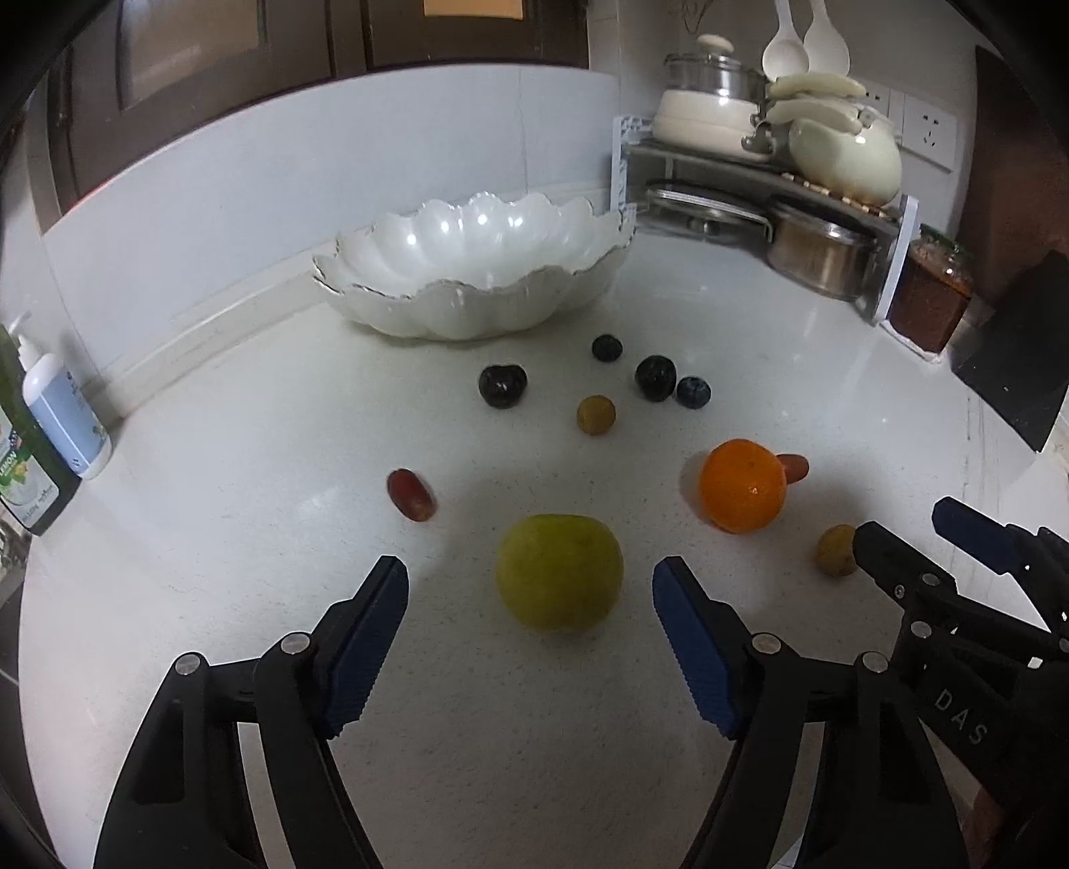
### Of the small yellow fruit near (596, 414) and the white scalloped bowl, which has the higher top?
The white scalloped bowl

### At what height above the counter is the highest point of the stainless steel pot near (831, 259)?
3.4 inches

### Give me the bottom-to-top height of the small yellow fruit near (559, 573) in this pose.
1.8 inches

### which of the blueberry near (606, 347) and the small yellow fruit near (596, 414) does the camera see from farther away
The blueberry

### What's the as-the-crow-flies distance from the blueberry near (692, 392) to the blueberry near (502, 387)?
4.7 inches

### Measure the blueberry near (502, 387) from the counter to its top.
0.9 inches

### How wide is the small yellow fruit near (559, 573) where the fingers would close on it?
1.8 inches

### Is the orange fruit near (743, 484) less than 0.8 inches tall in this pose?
Nope

